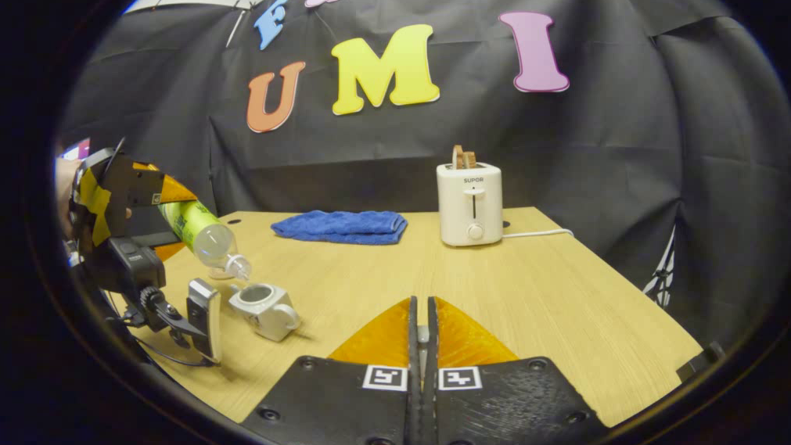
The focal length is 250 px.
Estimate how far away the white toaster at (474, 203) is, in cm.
48.8
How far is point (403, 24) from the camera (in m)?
0.641
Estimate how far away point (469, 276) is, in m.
0.360
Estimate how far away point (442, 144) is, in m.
0.683
